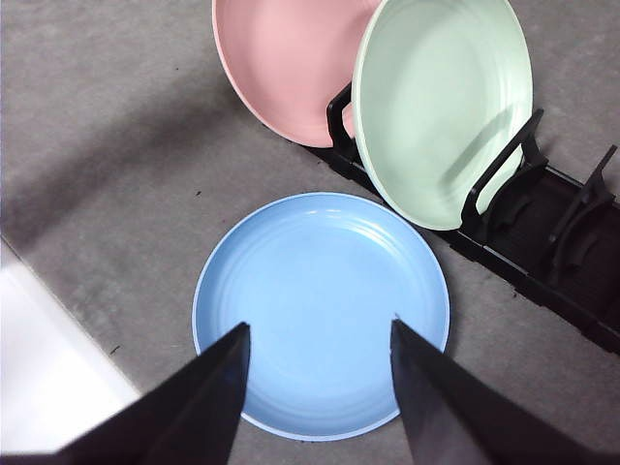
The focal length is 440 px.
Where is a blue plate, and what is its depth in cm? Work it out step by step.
Location: (320, 268)
Opposite edges: (252, 213), (395, 416)
Span in pixels = √((395 - 252)² + (416 - 213)²) = 248 px
True span ≈ 19.9 cm
Depth = focal length × true span / span in pixels = 440 × 19.9 / 248 = 35.3 cm
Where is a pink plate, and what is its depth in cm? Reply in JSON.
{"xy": [287, 52], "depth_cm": 41.0}
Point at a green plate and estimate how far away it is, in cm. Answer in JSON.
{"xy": [442, 77], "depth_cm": 36.9}
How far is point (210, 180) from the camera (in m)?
0.437
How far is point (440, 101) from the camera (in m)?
0.372
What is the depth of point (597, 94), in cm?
45.3
